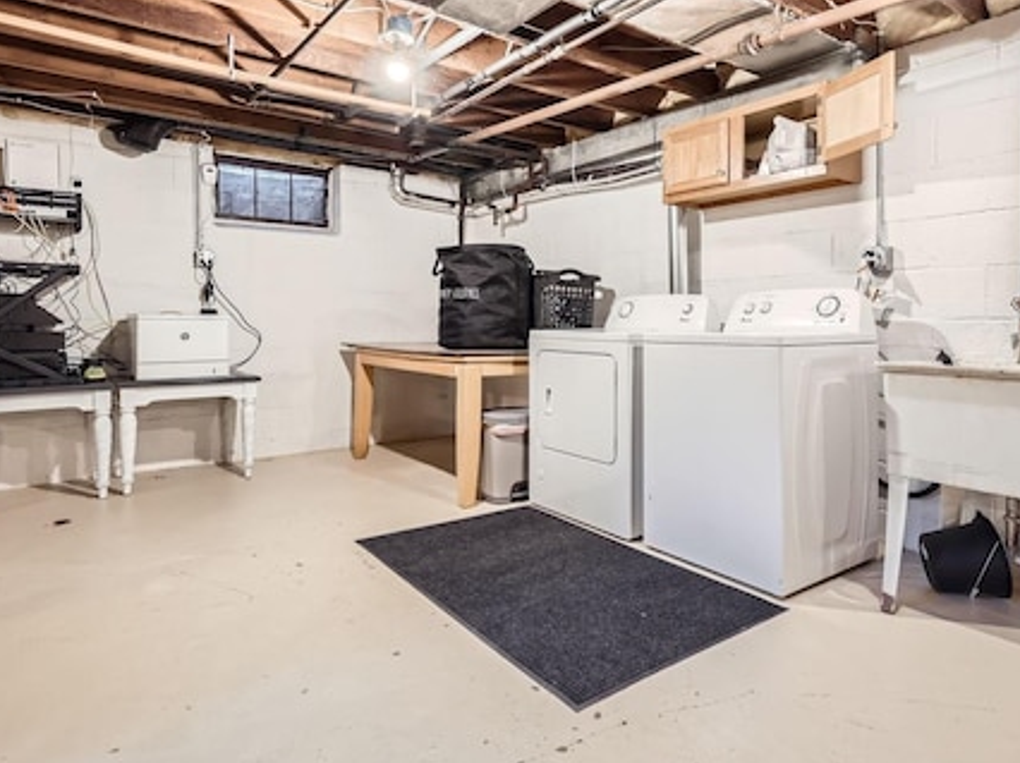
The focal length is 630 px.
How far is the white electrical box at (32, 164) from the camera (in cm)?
346.9
